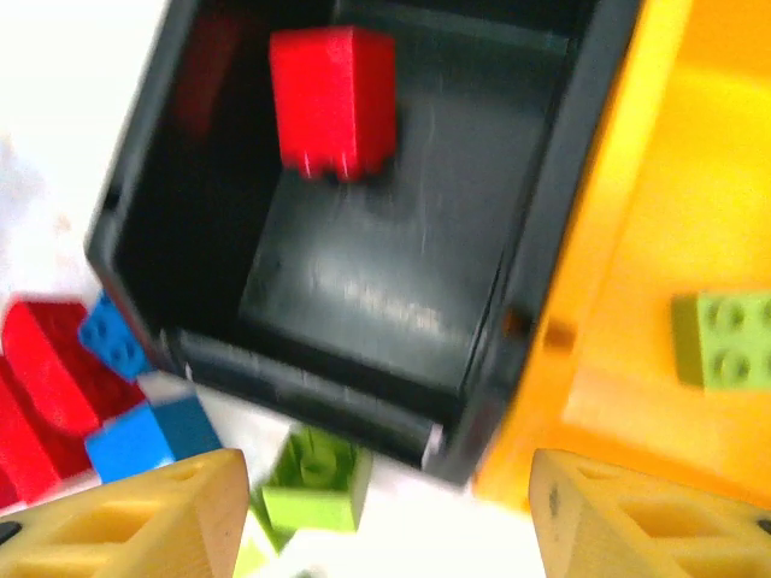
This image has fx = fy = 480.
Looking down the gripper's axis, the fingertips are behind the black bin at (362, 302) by 10.3 cm.
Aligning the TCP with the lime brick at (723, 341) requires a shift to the right.
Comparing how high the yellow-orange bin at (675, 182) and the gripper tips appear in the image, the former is higher.
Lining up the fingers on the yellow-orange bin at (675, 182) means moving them 10.8 cm to the right and 3.4 cm up.
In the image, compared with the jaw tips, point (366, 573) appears lower.
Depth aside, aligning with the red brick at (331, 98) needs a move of 1.7 cm to the left and 6.3 cm up.
